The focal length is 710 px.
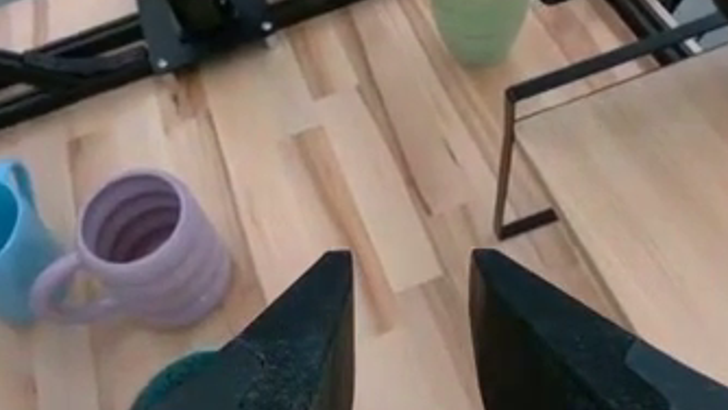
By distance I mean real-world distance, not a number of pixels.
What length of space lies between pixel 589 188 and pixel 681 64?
11.1cm

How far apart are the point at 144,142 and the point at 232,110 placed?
3.36 inches

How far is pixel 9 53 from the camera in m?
0.63

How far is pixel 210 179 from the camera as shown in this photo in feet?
2.02

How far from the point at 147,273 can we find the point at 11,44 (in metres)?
0.42

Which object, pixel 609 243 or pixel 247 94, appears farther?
pixel 247 94

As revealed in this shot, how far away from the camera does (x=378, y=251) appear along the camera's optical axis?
56.3 centimetres

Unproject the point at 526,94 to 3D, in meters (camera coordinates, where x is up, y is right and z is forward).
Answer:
(0.063, 0.093, 0.402)

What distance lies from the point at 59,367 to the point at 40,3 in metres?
0.43

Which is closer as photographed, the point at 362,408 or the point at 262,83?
the point at 362,408

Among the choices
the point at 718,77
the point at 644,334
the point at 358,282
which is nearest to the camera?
the point at 644,334

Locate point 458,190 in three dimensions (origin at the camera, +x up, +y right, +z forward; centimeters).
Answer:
(1.3, 7.7, 58.1)

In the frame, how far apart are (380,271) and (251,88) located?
22.9cm

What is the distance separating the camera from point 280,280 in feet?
1.84

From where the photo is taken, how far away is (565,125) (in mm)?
425

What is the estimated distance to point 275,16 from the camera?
68.9cm

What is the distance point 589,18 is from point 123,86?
454mm

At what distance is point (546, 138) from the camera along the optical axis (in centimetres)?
42.2

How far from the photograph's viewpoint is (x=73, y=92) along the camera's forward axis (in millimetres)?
673

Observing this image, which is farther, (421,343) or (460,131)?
(460,131)

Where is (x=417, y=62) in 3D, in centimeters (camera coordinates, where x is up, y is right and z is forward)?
(13.5, 5.0, 65.6)

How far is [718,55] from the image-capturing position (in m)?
0.44

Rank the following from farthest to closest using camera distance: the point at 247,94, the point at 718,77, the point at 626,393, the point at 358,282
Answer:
1. the point at 247,94
2. the point at 358,282
3. the point at 718,77
4. the point at 626,393
